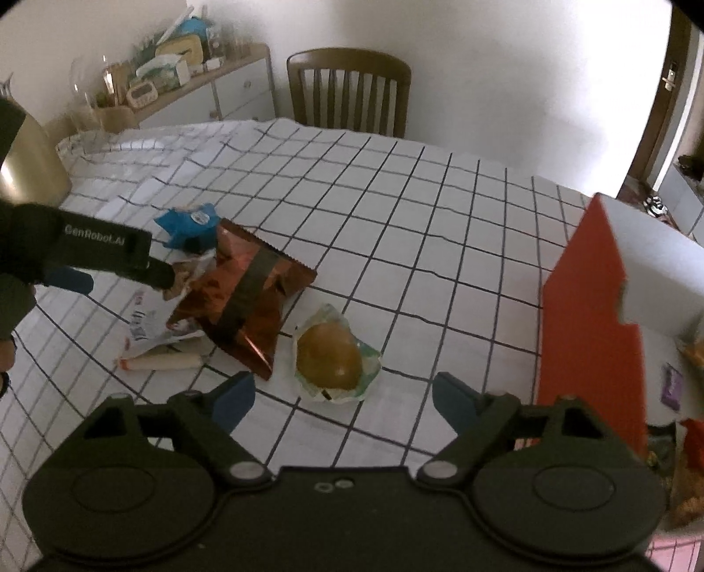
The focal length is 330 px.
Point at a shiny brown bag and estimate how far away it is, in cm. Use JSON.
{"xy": [236, 300], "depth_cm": 19.9}
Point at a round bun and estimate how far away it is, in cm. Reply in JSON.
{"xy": [328, 360], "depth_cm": 19.5}
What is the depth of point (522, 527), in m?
0.037
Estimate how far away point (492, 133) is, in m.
0.870
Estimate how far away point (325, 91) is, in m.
0.936
